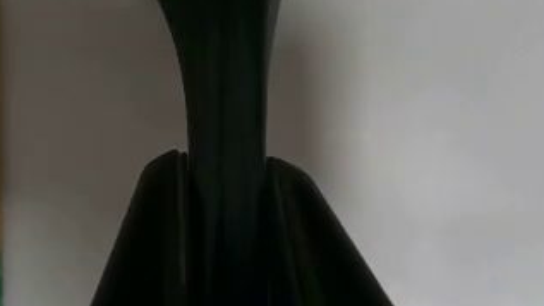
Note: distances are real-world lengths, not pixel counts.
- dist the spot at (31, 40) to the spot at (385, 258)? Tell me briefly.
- About 116 millimeters apart.
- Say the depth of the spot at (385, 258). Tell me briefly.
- I'd estimate 167 millimeters.
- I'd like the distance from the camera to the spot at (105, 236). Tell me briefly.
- 152 millimeters, roughly.
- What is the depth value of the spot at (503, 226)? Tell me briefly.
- Close to 172 millimeters.
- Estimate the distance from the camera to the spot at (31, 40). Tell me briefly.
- Depth: 145 millimeters.
